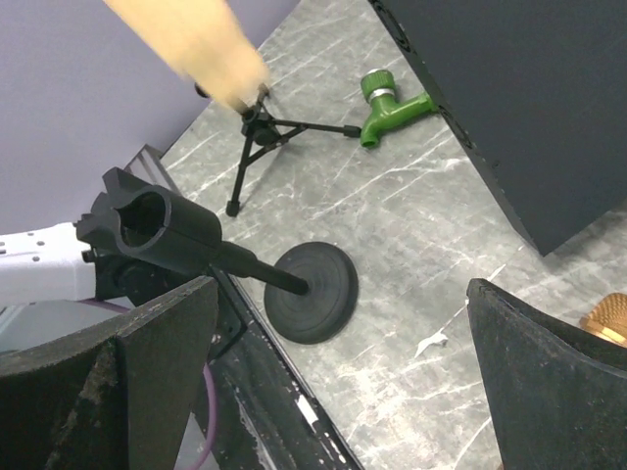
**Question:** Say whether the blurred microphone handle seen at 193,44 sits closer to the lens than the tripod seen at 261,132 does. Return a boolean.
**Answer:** True

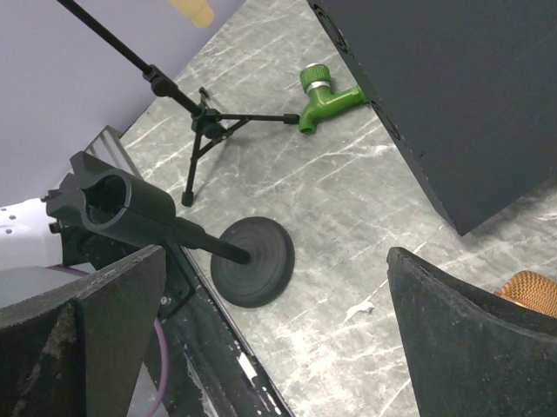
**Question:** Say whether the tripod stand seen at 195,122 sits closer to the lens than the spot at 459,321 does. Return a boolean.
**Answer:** False

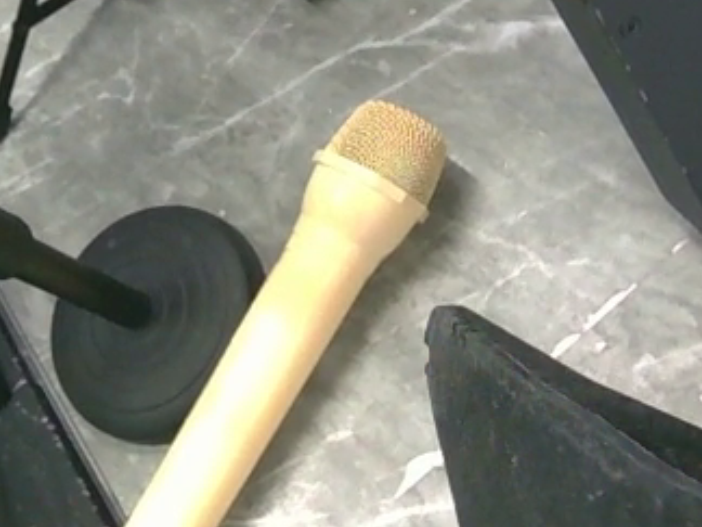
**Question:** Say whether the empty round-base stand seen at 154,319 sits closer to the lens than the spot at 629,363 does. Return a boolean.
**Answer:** False

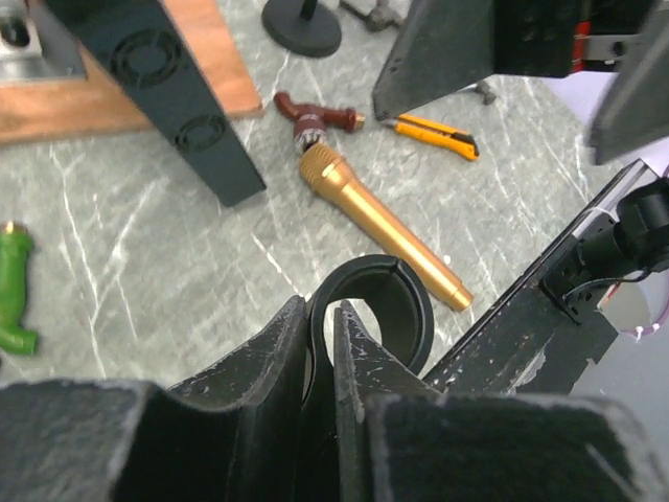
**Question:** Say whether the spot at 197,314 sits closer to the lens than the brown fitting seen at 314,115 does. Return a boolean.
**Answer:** True

